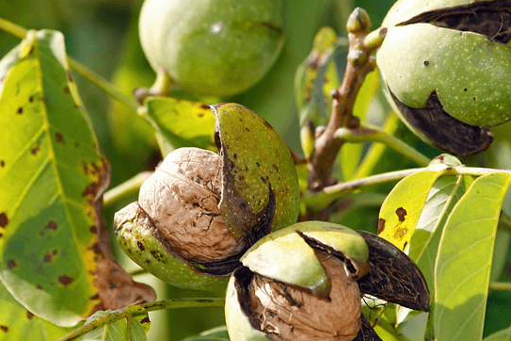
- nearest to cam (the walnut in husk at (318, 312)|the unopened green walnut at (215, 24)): The walnut in husk.
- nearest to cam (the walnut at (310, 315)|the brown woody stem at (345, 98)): The walnut.
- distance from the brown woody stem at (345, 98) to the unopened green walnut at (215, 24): 3.0 in.
